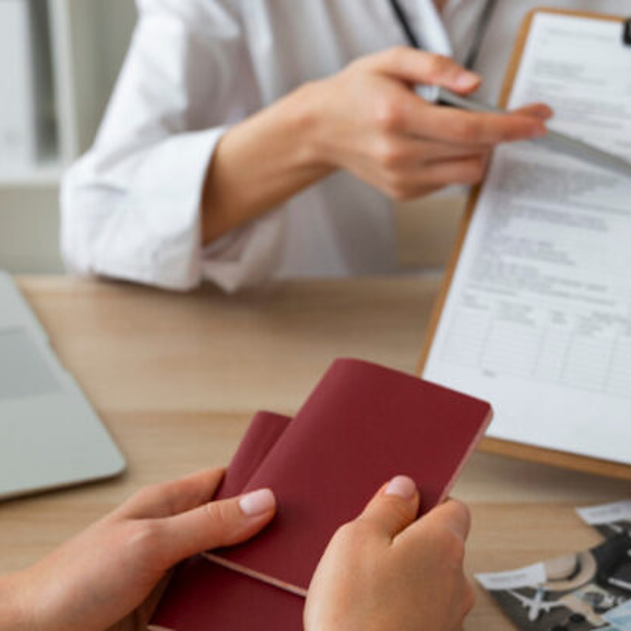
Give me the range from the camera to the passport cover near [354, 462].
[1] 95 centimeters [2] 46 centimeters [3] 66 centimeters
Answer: [1]
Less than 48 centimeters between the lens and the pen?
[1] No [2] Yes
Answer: [1]
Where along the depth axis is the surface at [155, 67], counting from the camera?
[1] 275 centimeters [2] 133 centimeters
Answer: [2]
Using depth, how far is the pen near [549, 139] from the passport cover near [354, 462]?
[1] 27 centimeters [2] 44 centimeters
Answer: [1]
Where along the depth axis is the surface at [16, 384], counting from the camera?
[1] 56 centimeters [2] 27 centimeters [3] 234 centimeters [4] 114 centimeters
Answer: [4]
